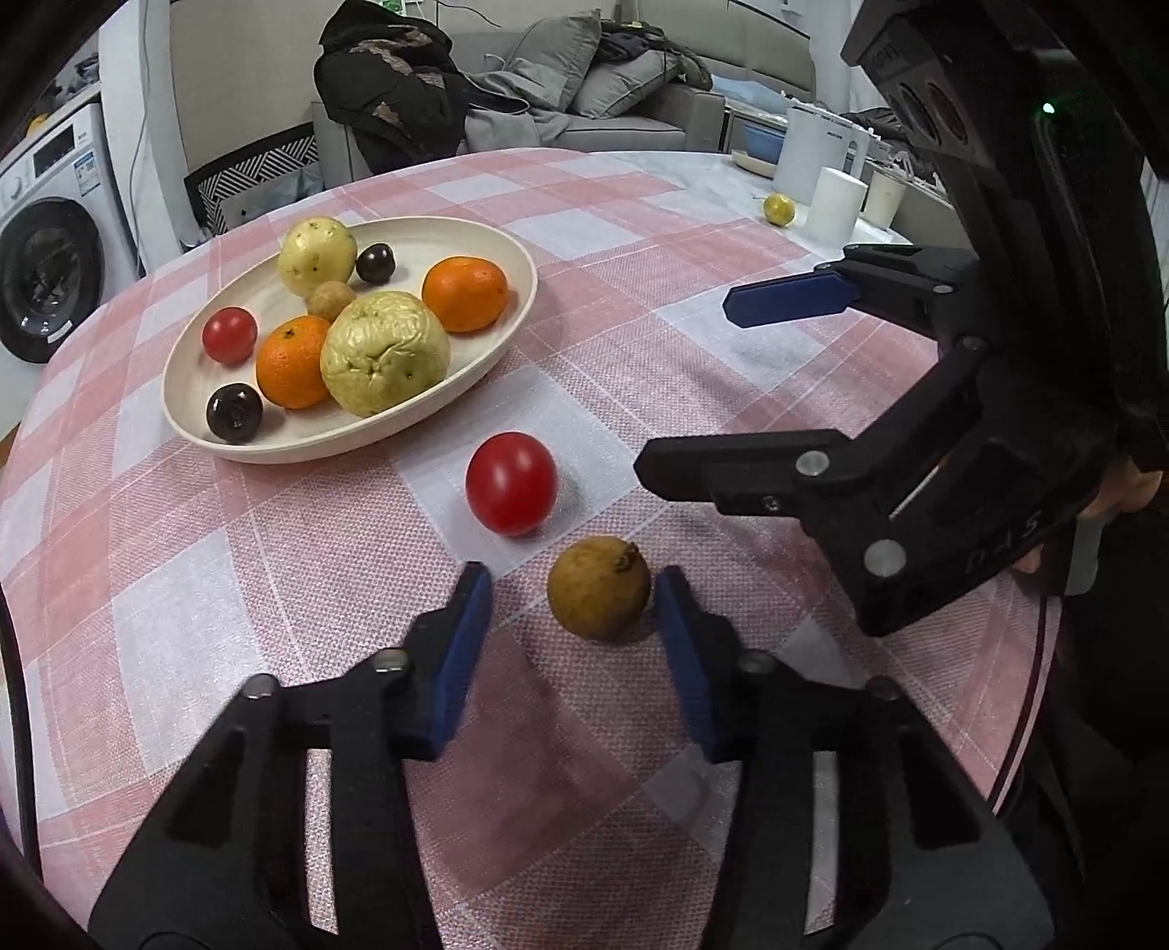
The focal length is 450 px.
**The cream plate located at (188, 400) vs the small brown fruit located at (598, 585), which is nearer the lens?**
The small brown fruit

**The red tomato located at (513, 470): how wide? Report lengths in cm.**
2.7 cm

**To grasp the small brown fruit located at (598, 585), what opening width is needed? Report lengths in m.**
0.026 m

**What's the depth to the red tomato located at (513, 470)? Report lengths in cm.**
12.6 cm

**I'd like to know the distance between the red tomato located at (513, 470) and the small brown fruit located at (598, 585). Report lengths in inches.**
1.6 in

